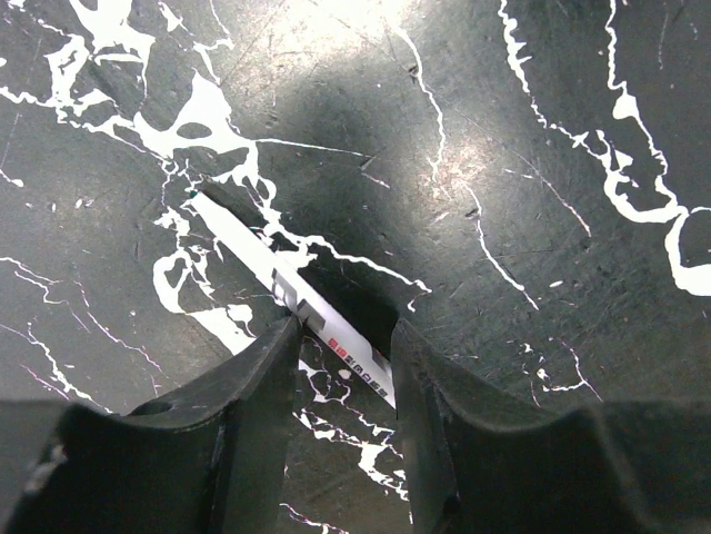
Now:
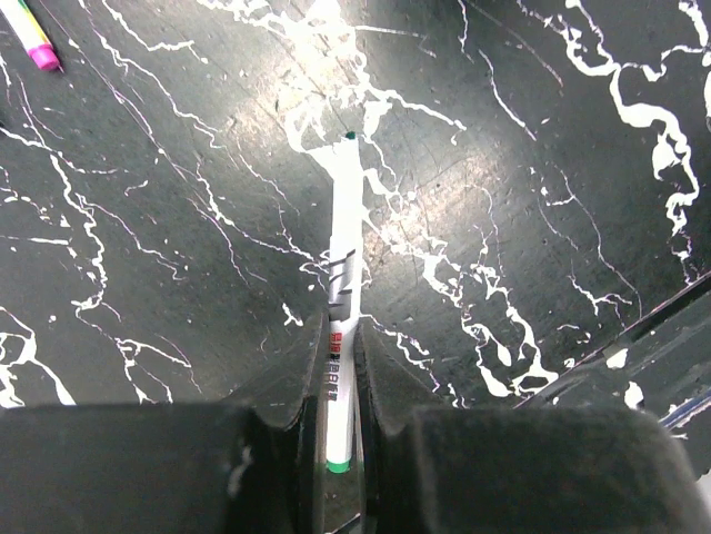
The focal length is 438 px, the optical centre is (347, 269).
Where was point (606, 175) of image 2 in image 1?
[637, 356]
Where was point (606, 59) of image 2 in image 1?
[666, 199]
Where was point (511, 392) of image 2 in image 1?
out of view
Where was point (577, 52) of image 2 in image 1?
[621, 188]
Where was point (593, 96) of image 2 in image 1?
[637, 251]
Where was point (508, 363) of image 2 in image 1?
out of view
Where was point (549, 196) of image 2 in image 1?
[548, 380]
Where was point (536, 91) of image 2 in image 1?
[547, 242]
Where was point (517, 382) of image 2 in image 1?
out of view
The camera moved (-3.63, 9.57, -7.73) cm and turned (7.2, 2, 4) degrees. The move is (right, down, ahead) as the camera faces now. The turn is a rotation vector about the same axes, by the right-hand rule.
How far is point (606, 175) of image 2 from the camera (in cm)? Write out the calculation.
Match in image 1: (637, 356)
Lens distortion: small
Corrected for the turn = (637, 356) rotated by (-7.2, -2, -4) degrees = (631, 392)
Parallax in y = 392 - 175 = 217 px
Pixels from centre = 392 - 269 = 123 px
Depth = (focal length · move down - pixels from centre · move ahead) / parallax = (438 · 9.57 - 123 · (-7.73)) / 217 = (4191.66 - (-950.79)) / 217 = 5142.45 / 217 = 23.7 cm
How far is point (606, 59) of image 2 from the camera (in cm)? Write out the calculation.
Match in image 1: (666, 199)
Lens distortion: small
Corrected for the turn = (666, 199) rotated by (-7.2, -2, -4) degrees = (635, 235)
Parallax in y = 235 - 59 = 176 px
Pixels from centre = 235 - 269 = -34 px
Depth = (focal length · move down - pixels from centre · move ahead) / parallax = (438 · 9.57 - (-34) · (-7.73)) / 176 = (4191.66 - 262.82) / 176 = 3928.84 / 176 = 22.3 cm
